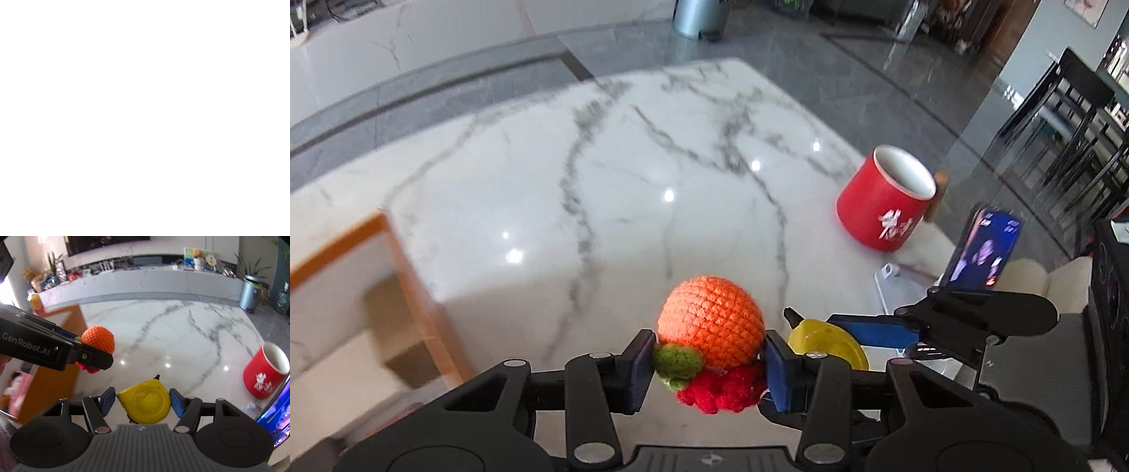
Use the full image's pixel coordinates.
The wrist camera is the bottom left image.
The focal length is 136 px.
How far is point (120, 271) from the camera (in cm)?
140.6
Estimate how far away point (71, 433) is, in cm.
4.8
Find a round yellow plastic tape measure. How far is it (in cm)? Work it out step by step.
Location: (145, 401)
Opposite edges: (126, 413), (168, 392)
Span in the image = √((168 - 126)² + (413 - 392)²) = 47 px
Real span ≈ 4.7 cm
Depth = focal length × real span / span in the image = 136 × 4.7 / 47 = 13.6 cm
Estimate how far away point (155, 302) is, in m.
0.487
